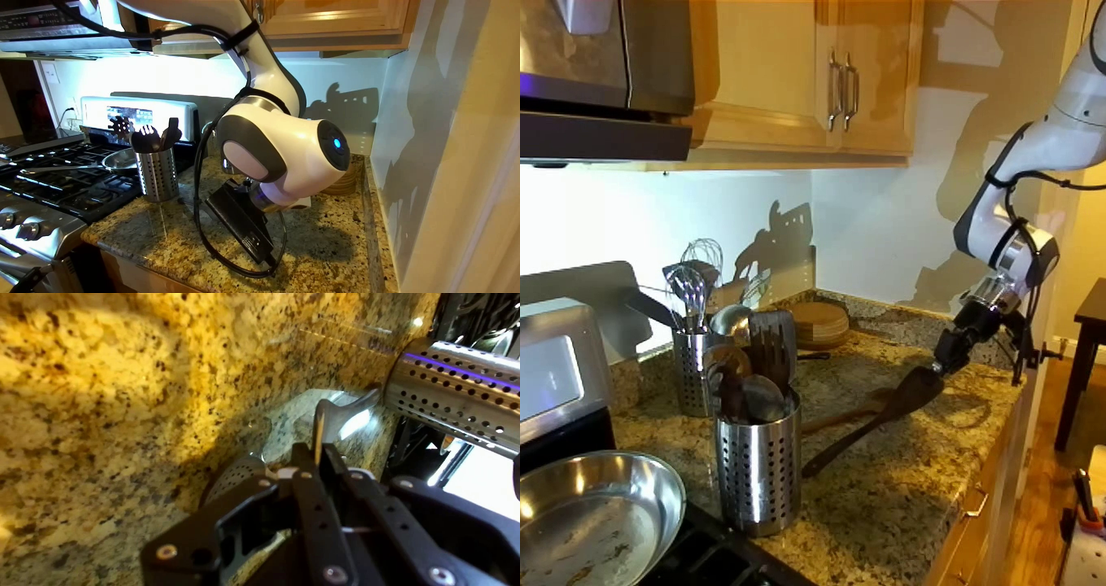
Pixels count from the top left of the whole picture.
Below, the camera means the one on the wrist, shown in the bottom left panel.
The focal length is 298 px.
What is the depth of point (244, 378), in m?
0.23
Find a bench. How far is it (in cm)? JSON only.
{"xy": [102, 395], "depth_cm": 16.0}
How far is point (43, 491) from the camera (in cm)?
16.1
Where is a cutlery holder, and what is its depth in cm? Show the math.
Pixel: (451, 388)
Opposite edges: (449, 426), (479, 351)
Size in the image = √((479 - 449)² + (426 - 351)²) = 81 px
Real size ≈ 10.4 cm
Depth = focal length · real size / size in the image = 298 · 10.4 / 81 = 38.3 cm
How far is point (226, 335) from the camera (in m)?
0.20
